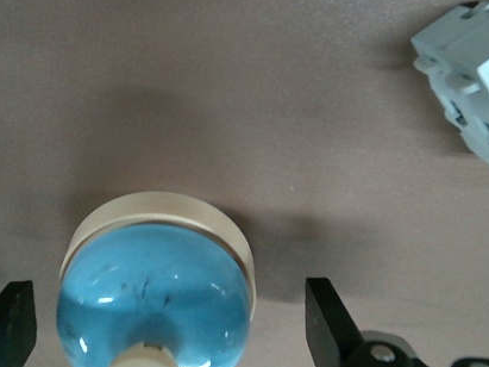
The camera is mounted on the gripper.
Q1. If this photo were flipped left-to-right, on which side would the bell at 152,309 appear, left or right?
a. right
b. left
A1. a. right

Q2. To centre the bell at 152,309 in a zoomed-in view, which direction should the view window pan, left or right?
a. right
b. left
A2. b. left

